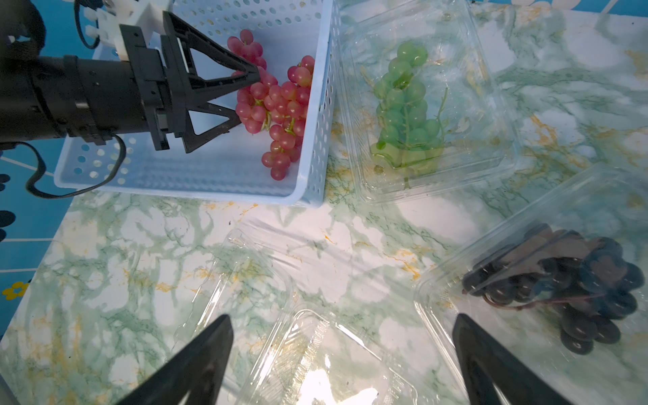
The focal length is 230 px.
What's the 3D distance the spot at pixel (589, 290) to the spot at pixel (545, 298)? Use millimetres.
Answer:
Estimated: 30 millimetres.
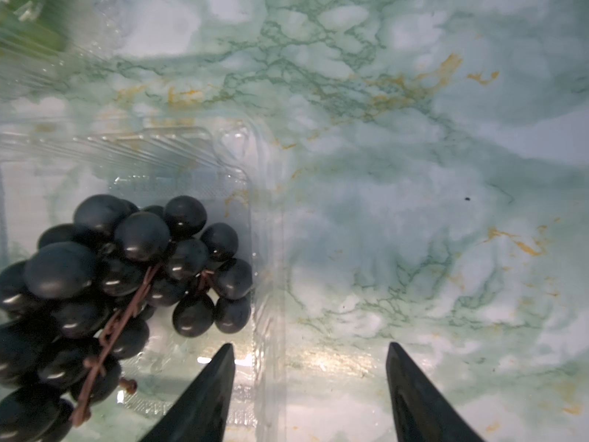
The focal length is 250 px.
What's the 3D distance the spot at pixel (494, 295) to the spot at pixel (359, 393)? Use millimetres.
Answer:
Estimated: 85 millimetres.
